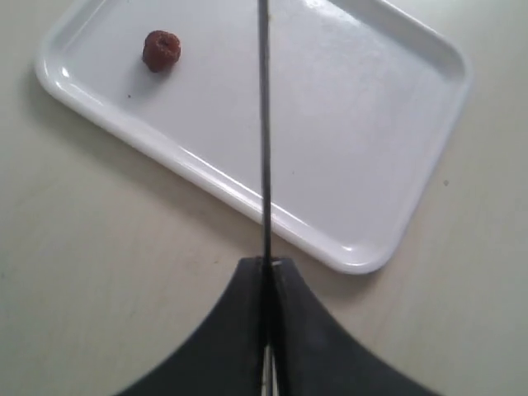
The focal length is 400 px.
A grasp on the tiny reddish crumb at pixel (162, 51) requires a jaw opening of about 24 mm.
